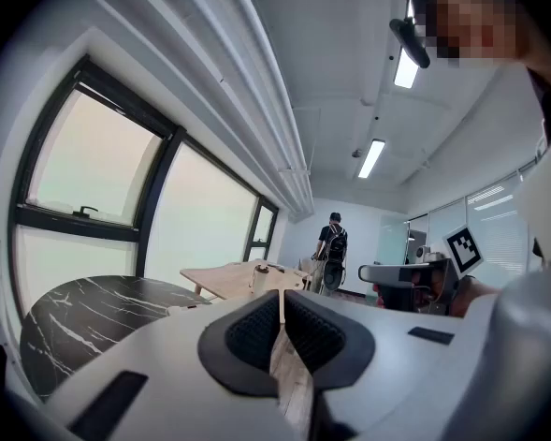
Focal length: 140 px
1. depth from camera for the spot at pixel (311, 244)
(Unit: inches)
148.2in
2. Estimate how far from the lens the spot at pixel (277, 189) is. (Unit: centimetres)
236.4cm
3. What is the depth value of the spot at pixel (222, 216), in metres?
1.756m
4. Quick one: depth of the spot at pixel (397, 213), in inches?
131.6in
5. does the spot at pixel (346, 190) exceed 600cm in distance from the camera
no
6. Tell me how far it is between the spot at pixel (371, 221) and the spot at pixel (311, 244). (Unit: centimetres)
188.0cm
